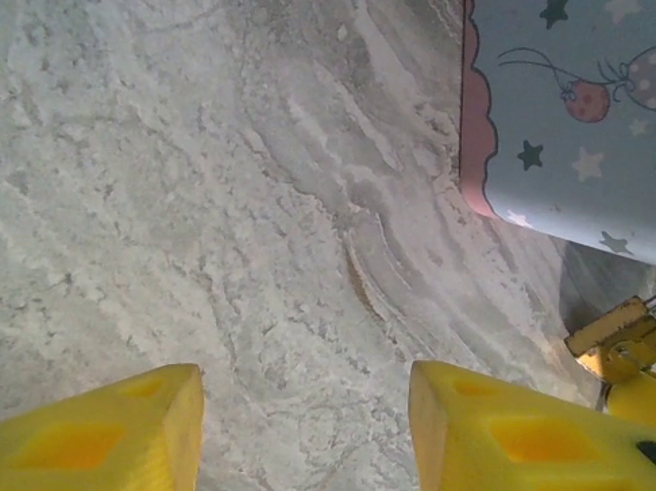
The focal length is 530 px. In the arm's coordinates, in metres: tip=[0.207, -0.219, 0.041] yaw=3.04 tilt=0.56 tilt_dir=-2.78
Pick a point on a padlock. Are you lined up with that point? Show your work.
Padlock: pixel (616, 333)
Spot straight below the gripper: (240, 328)
Offset right in the picture ≈ 0.113 m
Offset up in the picture ≈ -0.021 m
Picture right, in the arm's axes = (cos(yaw), sin(yaw)) = (cos(3.04), sin(3.04)) = (-0.995, 0.101)
Picture up, in the arm's axes = (-sin(yaw), cos(yaw)) = (-0.101, -0.995)
Move = offset right · picture right + offset up · picture up = 0.113 · (-0.995, 0.101) + (-0.021) · (-0.101, -0.995) = (-0.110, 0.032) m
Goal = tip + move = (0.207, -0.219) + (-0.110, 0.032) = (0.097, -0.187) m
Distance to move = √((-0.110)² + 0.032²) = 0.115 m
Lined up (within 0.02 m)? 0.115 ≥ 0.02, so no
